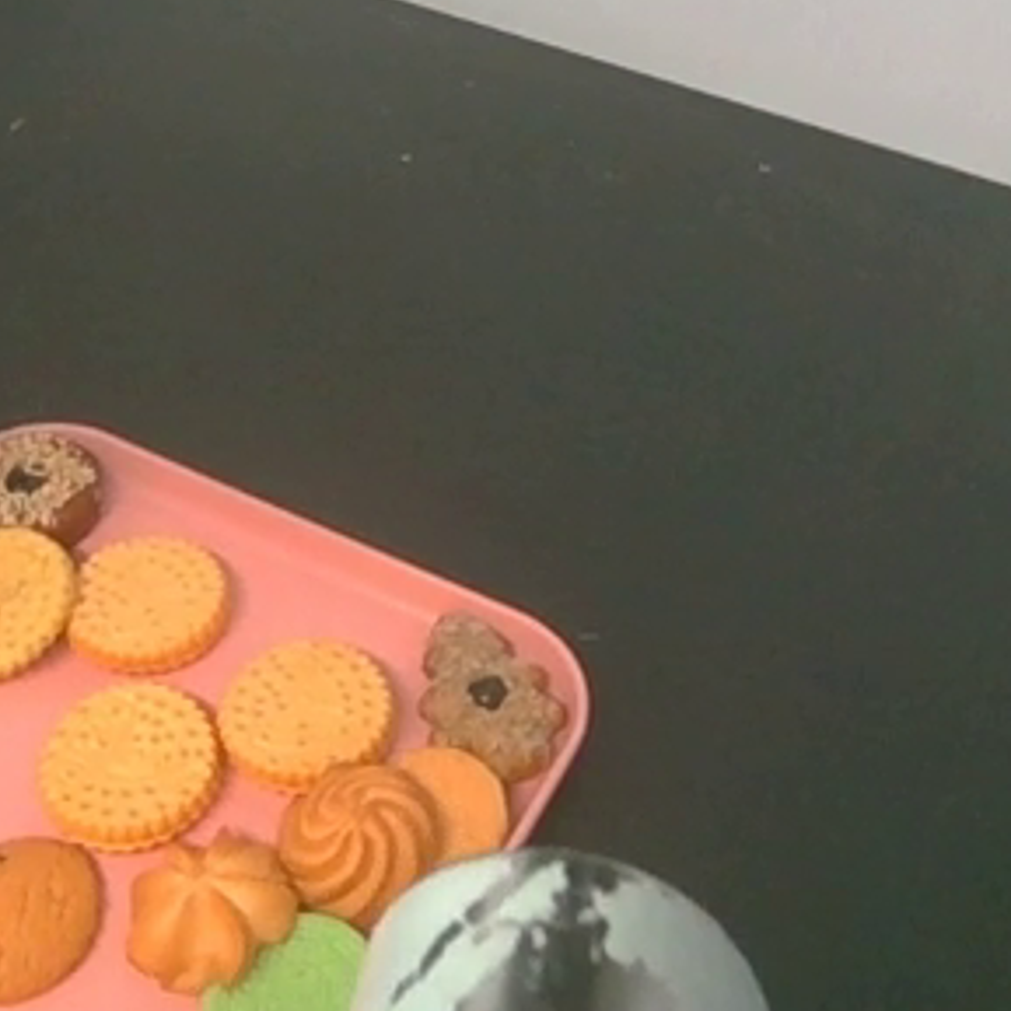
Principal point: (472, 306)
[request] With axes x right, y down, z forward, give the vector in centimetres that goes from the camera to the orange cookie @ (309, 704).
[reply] -4.5, 11.0, 41.6
